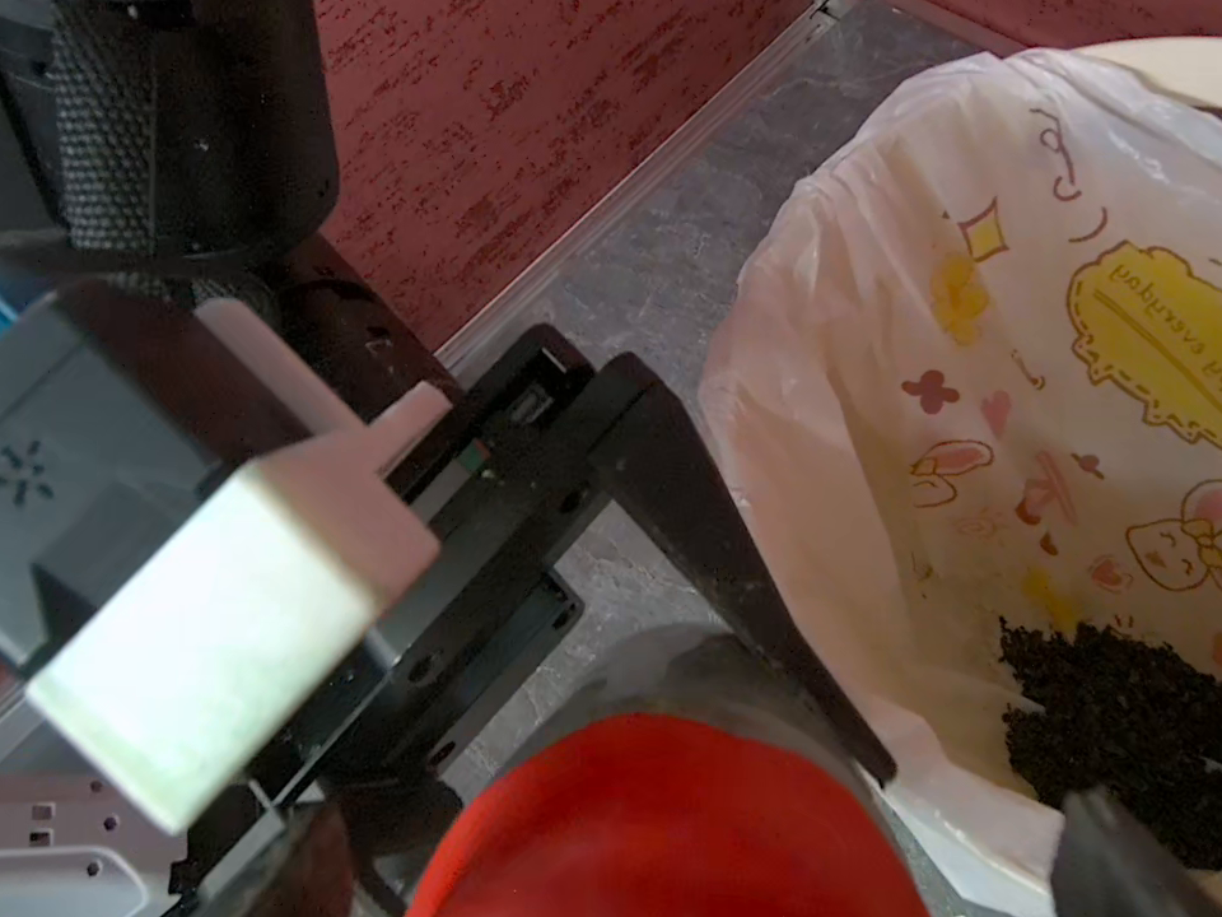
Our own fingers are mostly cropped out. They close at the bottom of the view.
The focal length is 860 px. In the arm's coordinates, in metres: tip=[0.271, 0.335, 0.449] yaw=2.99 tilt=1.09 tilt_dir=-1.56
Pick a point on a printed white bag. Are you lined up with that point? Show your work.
Printed white bag: pixel (1094, 376)
Where the gripper would land if lowered straight down: (698, 863)
Gap right in the image ~ 0.105 m
Gap up in the image ~ 0.193 m
Image right, in the arm's axes = (cos(yaw), sin(yaw)) = (cos(2.99), sin(2.99)) = (-0.989, 0.151)
Image up, in the arm's axes = (-sin(yaw), cos(yaw)) = (-0.151, -0.989)
Move = gap right * image right + gap up * image up = 0.105 * (-0.989, 0.151) + 0.193 * (-0.151, -0.989) = (-0.133, -0.175) m
Goal = tip + move = (0.271, 0.335) + (-0.133, -0.175) = (0.138, 0.160) m
Length of the move = sqrt((-0.133)**2 + (-0.175)**2) = 0.220 m
Lined up (within 0.02 m)? 0.220 >= 0.02, so no
